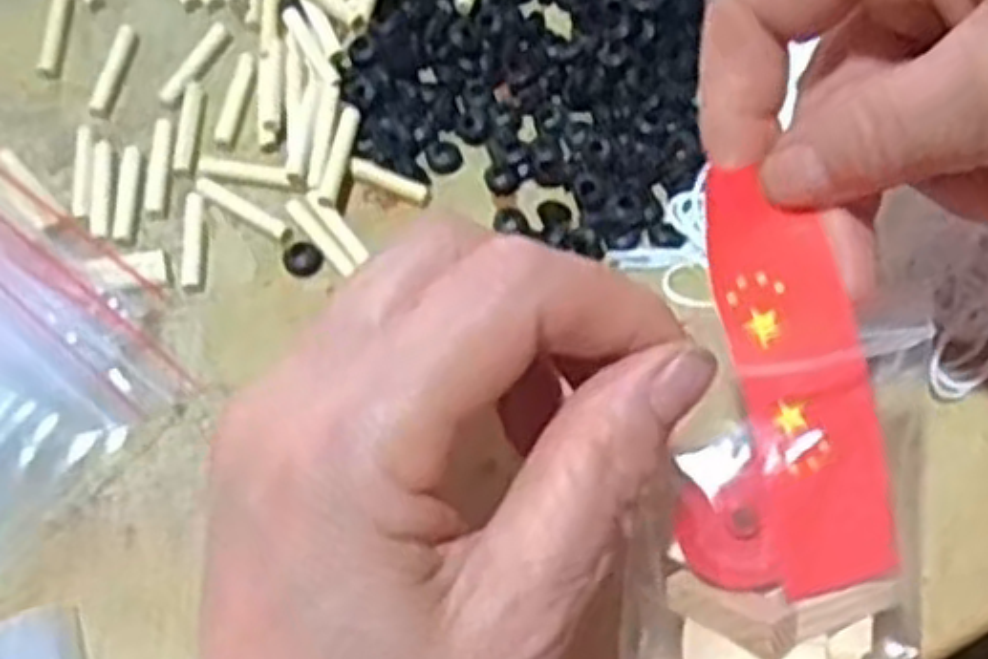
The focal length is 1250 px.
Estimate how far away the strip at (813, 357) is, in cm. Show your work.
Edge pixels: (748, 168), (847, 588)
Real size ~ 9.0 cm
Size in the image = sqrt((847 - 748)**2 + (588 - 168)**2) = 432 px
Distance = focal length * real size / size in the image = 1250 * 9.0 / 432 = 26.0 cm
